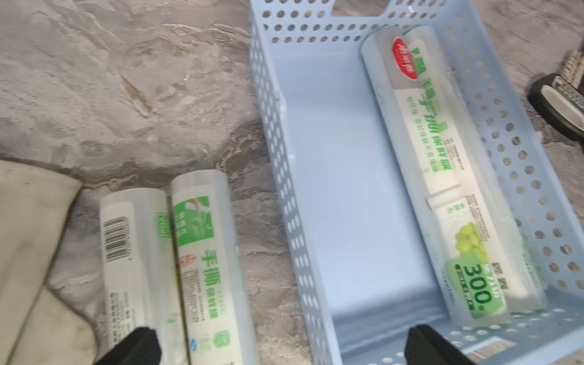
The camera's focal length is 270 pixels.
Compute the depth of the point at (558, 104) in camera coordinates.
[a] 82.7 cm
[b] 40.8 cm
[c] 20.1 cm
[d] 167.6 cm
b

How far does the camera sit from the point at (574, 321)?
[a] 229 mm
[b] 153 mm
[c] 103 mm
a

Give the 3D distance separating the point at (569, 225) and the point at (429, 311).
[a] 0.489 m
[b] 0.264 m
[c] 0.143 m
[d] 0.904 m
c

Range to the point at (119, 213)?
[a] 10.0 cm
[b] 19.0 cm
b

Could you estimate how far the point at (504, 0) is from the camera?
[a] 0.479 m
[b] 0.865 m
a

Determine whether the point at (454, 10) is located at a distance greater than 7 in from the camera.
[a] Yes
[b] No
a

